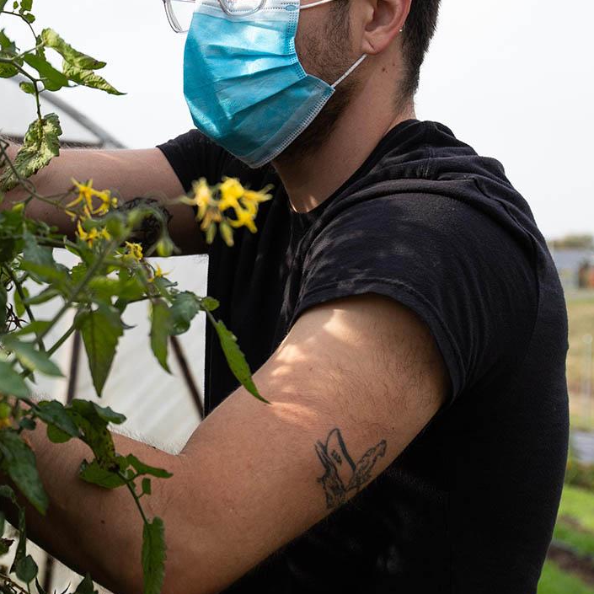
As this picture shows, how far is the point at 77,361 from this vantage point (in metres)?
5.67

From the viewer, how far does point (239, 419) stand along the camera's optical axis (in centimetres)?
143

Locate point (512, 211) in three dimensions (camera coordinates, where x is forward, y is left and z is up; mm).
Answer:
(1817, -358, 143)

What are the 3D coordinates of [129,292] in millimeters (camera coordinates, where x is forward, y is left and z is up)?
(870, 135, 3)

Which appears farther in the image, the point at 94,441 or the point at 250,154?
the point at 250,154

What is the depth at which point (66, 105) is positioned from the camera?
5.46 meters

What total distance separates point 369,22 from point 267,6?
231mm

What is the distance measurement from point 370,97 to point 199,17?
0.40 metres

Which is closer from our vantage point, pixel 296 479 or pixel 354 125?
pixel 296 479

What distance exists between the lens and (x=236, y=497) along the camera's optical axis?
54.9 inches

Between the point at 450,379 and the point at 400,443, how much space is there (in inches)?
4.6

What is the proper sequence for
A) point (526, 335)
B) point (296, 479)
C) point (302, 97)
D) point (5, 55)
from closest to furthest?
point (5, 55), point (296, 479), point (526, 335), point (302, 97)

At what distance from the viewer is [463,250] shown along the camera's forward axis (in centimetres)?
164

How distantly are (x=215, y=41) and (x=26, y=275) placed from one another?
48.3 inches

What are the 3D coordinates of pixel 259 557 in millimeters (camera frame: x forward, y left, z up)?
(1454, 50, -346)

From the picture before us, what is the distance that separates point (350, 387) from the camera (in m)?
1.49

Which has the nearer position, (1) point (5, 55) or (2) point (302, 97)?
(1) point (5, 55)

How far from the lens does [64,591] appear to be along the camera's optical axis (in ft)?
3.95

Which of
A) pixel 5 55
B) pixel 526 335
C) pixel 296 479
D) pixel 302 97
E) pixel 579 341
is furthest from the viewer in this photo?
pixel 579 341

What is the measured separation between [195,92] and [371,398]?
0.98m

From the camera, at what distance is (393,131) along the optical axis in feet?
7.10

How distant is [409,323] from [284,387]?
20cm

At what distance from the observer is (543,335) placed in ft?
6.31
